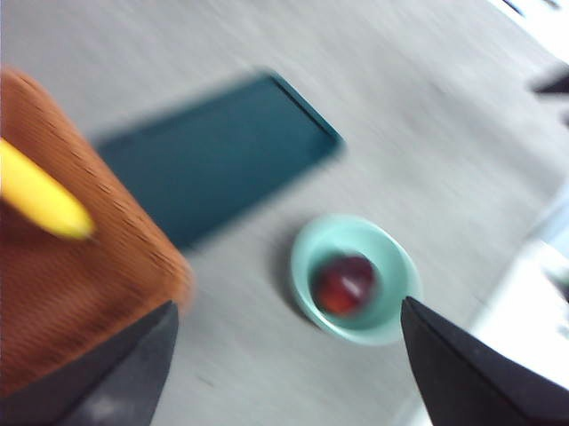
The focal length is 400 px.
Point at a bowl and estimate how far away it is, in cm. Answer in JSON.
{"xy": [334, 235], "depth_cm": 41.9}
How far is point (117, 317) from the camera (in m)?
0.341
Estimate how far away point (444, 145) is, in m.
0.587
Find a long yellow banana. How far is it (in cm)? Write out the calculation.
Pixel: (28, 188)
Endpoints: (22, 214), (52, 178)
Apparent size = √((52 − 22)² + (214 − 178)²) = 47 px
Physical size ≈ 3.8 cm
Depth = focal length × physical size ÷ apparent size = 400 × 3.8 ÷ 47 = 32.3 cm
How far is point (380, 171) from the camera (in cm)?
52.4
